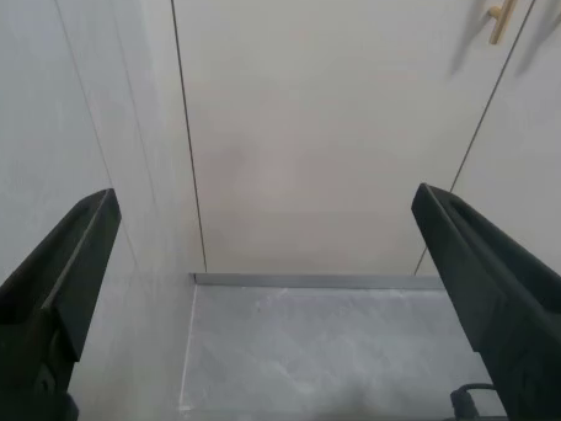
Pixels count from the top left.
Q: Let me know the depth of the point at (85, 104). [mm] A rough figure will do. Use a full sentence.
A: Seen from the camera, the point at (85, 104) lies at a depth of 269mm.
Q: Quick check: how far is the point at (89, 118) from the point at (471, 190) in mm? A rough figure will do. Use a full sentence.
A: Measured point to point, the point at (89, 118) and the point at (471, 190) are 561mm apart.
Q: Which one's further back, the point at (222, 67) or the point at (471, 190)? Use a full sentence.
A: Of the pair the point at (222, 67) and the point at (471, 190), the one farther out is the point at (471, 190).
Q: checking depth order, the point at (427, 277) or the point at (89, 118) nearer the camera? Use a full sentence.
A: Measured from the camera, the closer of the point at (427, 277) and the point at (89, 118) is the point at (89, 118).
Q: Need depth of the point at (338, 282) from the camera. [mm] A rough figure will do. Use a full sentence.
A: The point at (338, 282) has a depth from the camera of 842mm.
